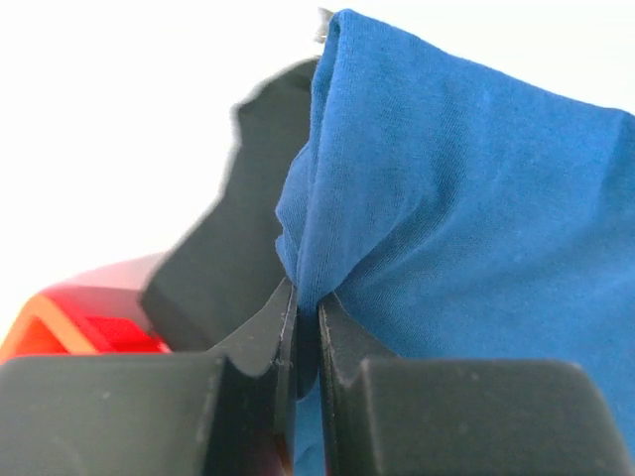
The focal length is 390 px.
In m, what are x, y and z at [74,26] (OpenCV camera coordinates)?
(-0.243, -0.223, 0.397)

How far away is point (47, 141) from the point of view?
38.2 cm

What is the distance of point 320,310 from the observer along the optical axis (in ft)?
0.365

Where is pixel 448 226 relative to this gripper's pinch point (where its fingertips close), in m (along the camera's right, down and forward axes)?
(0.060, -0.024, 0.014)

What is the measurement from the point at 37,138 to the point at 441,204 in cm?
40.8

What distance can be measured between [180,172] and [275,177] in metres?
0.087

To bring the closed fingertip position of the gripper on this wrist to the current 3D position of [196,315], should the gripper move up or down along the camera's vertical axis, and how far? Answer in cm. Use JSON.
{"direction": "down", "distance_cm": 3.6}

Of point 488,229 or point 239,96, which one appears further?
point 239,96

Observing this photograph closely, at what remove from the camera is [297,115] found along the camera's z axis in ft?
0.960

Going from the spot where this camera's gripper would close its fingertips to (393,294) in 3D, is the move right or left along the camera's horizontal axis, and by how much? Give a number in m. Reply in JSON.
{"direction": "right", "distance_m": 0.035}

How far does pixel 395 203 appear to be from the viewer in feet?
0.479

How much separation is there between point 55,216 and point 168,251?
5.54 inches

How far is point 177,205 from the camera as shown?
1.023 feet

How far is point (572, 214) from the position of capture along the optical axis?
18.7cm

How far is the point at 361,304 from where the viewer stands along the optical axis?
15.2 centimetres

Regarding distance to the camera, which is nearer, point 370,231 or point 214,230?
point 370,231

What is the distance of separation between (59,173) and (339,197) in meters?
0.353

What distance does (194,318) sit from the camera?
0.284 metres

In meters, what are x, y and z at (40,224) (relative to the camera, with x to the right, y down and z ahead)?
(-0.256, -0.016, 0.366)

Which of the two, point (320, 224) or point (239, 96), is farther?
point (239, 96)

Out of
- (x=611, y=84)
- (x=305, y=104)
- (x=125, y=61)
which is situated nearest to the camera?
(x=611, y=84)

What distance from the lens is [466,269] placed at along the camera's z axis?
0.171m

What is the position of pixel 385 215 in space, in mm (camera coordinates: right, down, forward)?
(28, -10, 144)

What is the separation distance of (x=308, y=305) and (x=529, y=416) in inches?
3.55

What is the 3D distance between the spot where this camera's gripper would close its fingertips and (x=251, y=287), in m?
0.130

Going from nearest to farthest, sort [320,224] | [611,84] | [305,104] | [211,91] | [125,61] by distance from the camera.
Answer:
[320,224]
[611,84]
[305,104]
[211,91]
[125,61]

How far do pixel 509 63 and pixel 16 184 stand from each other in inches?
17.51
